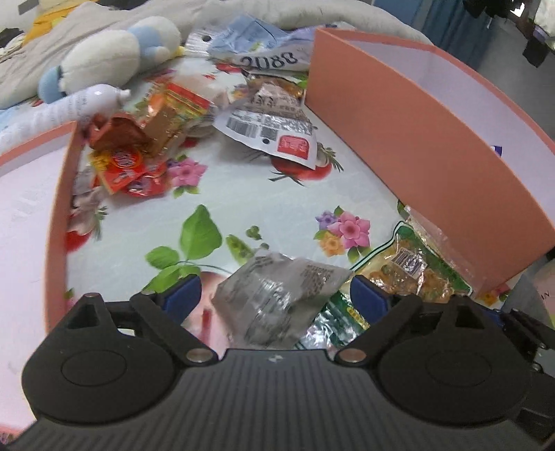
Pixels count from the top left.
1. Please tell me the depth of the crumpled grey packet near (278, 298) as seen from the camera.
139 millimeters.
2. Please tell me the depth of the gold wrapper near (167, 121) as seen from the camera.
252 millimeters.
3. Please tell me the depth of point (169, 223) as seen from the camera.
216 millimeters.
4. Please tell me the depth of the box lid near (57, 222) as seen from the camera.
174 millimeters.
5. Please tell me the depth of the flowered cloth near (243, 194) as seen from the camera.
243 millimeters.
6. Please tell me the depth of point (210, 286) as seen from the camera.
189 millimeters.
